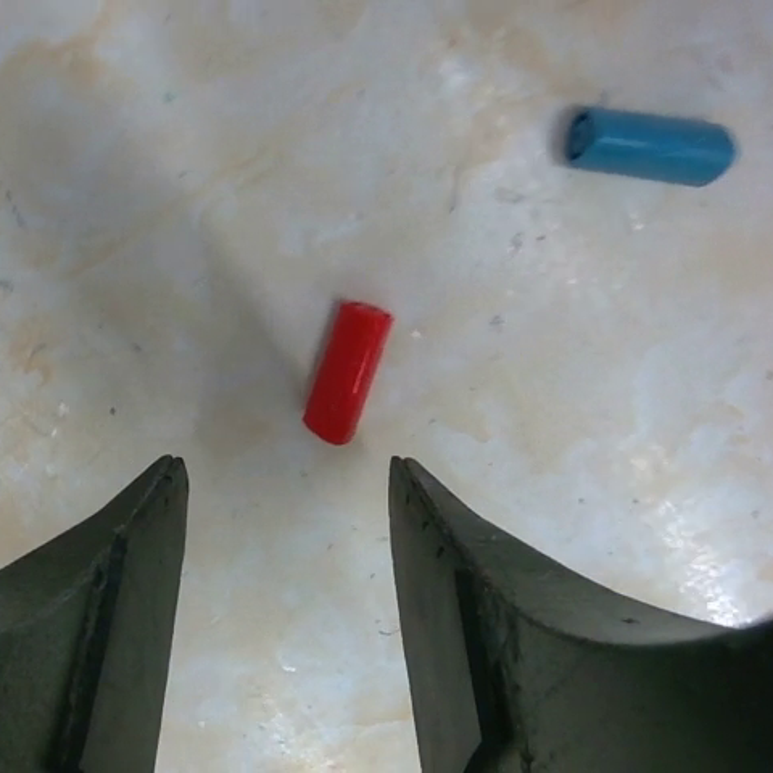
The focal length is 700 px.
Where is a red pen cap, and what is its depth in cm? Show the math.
Pixel: (358, 337)
Opposite edges: (324, 439), (368, 305)
Size in pixels = √((368 - 324)² + (439 - 305)²) = 141 px
Actual size ≈ 3.2 cm
Distance from the camera = focal length × actual size / size in pixels = 700 × 3.2 / 141 = 15.9 cm
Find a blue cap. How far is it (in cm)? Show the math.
Pixel: (661, 148)
Opposite edges: (567, 134), (733, 158)
Size in pixels = √((733 - 567)² + (158 - 134)²) = 168 px
Actual size ≈ 3.3 cm
Distance from the camera = focal length × actual size / size in pixels = 700 × 3.3 / 168 = 13.8 cm
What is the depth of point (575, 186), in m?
0.149
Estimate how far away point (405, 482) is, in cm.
12.7
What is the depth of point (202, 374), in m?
0.159
